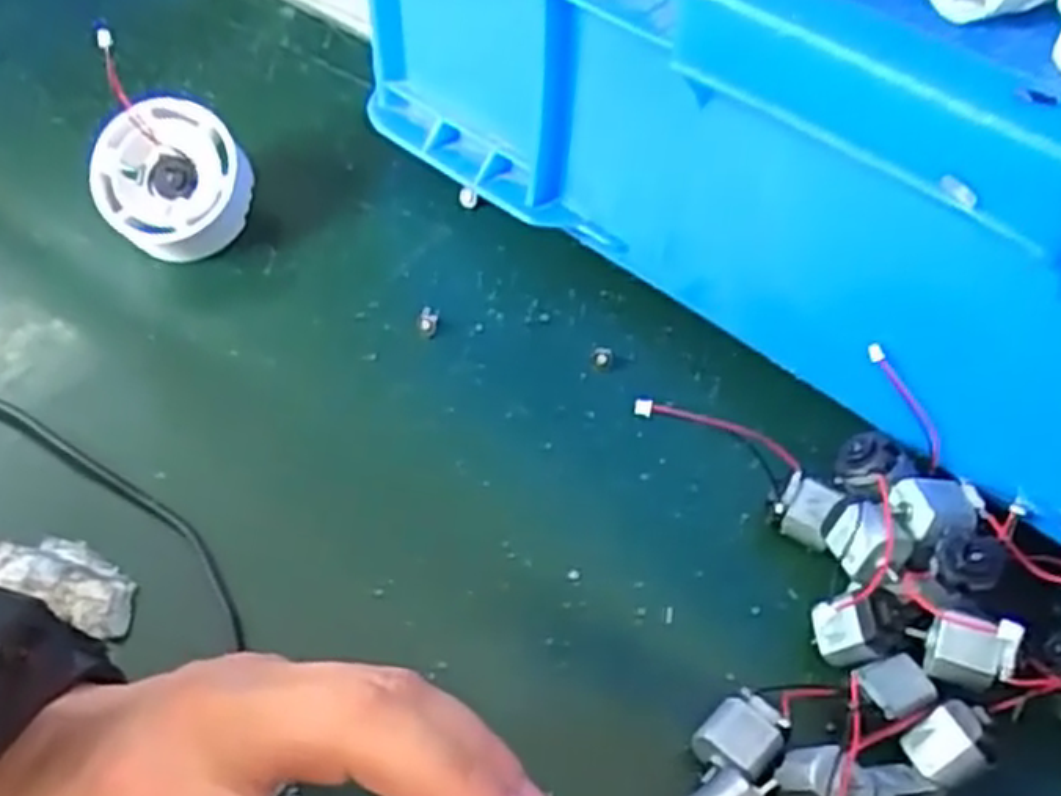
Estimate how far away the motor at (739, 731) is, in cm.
28.3
